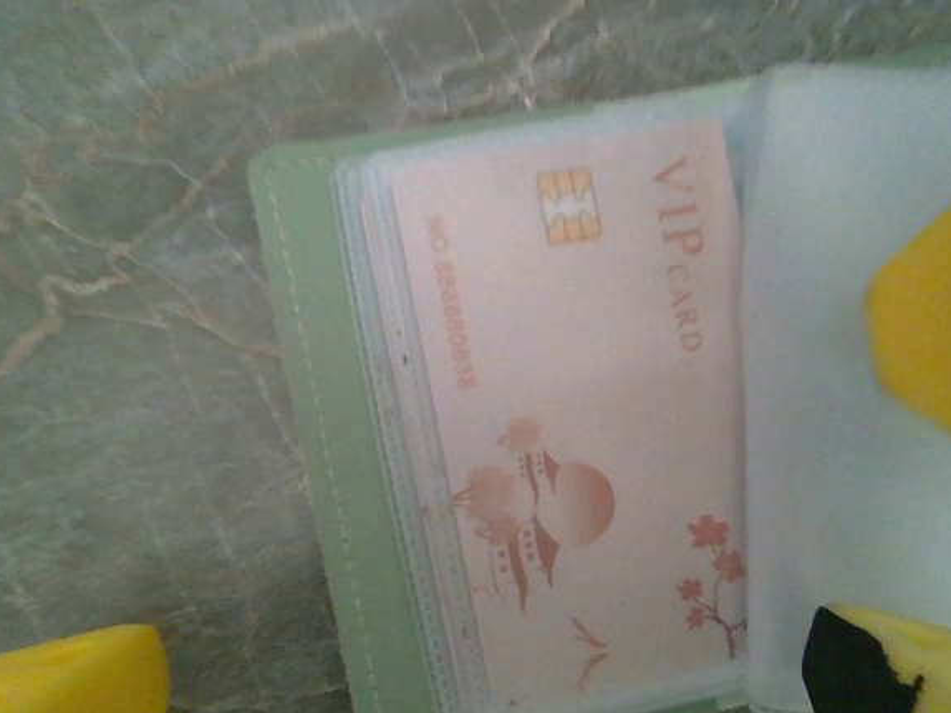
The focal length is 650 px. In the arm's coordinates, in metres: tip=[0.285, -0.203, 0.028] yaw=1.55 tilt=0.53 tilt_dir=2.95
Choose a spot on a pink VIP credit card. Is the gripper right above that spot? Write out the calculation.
Pink VIP credit card: pixel (569, 415)
Spot straight below the gripper: (477, 619)
Gap right in the image ≈ 0.014 m
Gap up in the image ≈ 0.033 m
Image right, in the arm's axes = (cos(yaw), sin(yaw)) = (cos(1.55), sin(1.55)) = (0.021, 1.000)
Image up, in the arm's axes = (-sin(yaw), cos(yaw)) = (-1.000, 0.021)
Move = gap right * image right + gap up * image up = 0.014 * (0.021, 1.000) + 0.033 * (-1.000, 0.021) = (-0.033, 0.015) m
New position = tip + move = (0.285, -0.203) + (-0.033, 0.015) = (0.252, -0.188) m
Length of the move = sqrt((-0.033)^2 + 0.015^2) = 0.036 m
Lined up (within 0.02 m)? 0.036 >= 0.02, so no
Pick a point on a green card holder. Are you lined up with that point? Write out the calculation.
Green card holder: pixel (362, 498)
Spot straight below the gripper: (477, 619)
Gap right in the image ≈ -0.018 m
Gap up in the image ≈ 0.020 m
Image right, in the arm's axes = (cos(yaw), sin(yaw)) = (cos(1.55), sin(1.55)) = (0.021, 1.000)
Image up, in the arm's axes = (-sin(yaw), cos(yaw)) = (-1.000, 0.021)
Move = gap right * image right + gap up * image up = -0.018 * (0.021, 1.000) + 0.020 * (-1.000, 0.021) = (-0.020, -0.018) m
New position = tip + move = (0.285, -0.203) + (-0.020, -0.018) = (0.265, -0.221) m
Length of the move = sqrt((-0.020)^2 + (-0.018)^2) = 0.027 m
Lined up (within 0.02 m)? 0.027 >= 0.02, so no
